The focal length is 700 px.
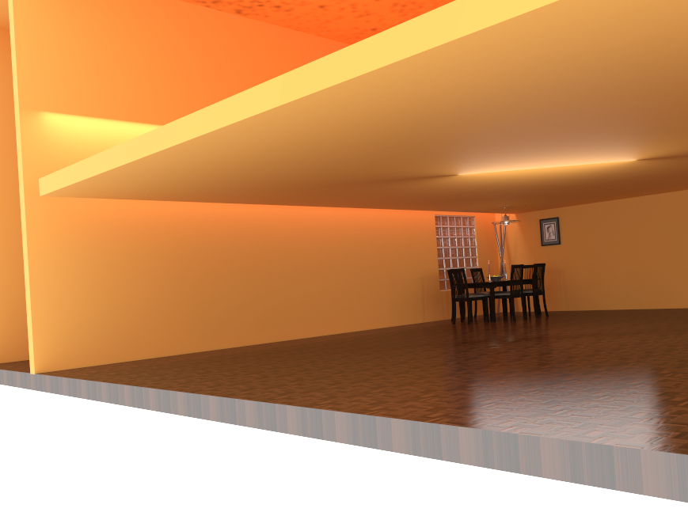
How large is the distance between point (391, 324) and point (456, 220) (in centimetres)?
237

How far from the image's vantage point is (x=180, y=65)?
27.7 ft

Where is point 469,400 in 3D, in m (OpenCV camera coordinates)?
(0.68, 0.77, 3.75)

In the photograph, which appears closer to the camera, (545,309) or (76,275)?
(76,275)

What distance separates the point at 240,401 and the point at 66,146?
4.31 m

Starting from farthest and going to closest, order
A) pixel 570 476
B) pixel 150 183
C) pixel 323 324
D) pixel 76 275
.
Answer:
pixel 323 324
pixel 76 275
pixel 150 183
pixel 570 476

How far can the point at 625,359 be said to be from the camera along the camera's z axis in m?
4.96

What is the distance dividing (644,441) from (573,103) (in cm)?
246

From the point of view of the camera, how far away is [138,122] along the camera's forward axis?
8.03 metres

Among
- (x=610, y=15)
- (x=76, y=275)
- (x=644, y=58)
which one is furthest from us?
(x=76, y=275)

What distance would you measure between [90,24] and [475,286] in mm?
6026

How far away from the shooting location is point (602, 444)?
2.61 metres

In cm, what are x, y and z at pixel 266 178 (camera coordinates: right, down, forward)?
(-72, -74, 660)

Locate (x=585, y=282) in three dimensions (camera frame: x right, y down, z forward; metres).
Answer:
(3.91, 0.40, 11.25)

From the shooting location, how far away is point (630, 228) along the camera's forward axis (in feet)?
35.0

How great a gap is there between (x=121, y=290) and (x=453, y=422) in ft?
17.7

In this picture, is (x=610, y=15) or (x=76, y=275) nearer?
(x=610, y=15)

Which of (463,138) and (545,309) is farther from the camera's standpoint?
(545,309)

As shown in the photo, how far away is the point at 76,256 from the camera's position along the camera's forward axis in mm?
7430

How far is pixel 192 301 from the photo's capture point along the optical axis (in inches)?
327

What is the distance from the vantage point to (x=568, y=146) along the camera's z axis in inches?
233

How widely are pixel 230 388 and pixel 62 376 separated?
2509mm

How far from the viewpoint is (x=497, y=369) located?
16.1 feet
